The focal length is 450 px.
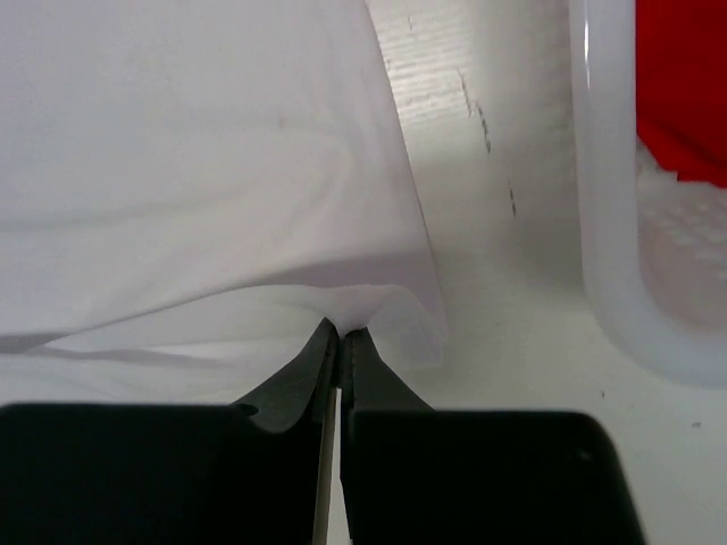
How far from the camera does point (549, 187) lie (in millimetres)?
205

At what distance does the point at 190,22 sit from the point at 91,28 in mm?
49

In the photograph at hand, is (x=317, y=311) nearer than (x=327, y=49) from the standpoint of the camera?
No

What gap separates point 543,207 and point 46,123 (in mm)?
250

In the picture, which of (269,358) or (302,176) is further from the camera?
(269,358)

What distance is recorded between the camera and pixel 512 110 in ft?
0.65

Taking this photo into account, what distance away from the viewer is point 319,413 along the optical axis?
7.8cm

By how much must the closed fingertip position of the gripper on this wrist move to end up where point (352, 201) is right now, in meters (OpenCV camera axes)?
(0.001, -0.054, 0.068)

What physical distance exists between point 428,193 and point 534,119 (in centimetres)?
5.6

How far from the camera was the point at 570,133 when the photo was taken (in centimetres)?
19.7

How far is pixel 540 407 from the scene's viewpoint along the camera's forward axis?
23.8 centimetres

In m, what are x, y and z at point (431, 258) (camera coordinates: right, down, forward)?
(0.033, -0.010, 0.221)

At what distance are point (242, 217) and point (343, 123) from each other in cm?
6.9

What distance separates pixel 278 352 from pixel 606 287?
17.6cm

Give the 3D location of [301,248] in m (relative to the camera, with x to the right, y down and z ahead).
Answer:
(-0.032, -0.016, 0.227)

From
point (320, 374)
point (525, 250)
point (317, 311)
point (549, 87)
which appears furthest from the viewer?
point (317, 311)

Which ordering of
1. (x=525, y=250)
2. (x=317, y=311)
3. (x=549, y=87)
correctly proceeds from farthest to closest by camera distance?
1. (x=317, y=311)
2. (x=525, y=250)
3. (x=549, y=87)

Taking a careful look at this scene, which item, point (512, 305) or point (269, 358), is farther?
point (269, 358)

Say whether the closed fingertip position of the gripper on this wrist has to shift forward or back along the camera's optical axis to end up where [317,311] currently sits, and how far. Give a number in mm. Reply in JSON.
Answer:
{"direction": "forward", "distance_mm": 87}

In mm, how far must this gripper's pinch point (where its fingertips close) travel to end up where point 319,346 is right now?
37

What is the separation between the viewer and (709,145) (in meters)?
0.17

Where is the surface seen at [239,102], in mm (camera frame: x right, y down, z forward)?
(-59, -83, 209)

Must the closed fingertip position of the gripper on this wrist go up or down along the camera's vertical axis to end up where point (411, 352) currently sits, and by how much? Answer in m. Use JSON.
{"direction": "down", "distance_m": 0.022}

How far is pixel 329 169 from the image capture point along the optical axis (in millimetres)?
214

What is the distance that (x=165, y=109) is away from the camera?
214mm

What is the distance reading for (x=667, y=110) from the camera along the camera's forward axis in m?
0.17

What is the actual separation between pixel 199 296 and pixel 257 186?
7.0cm
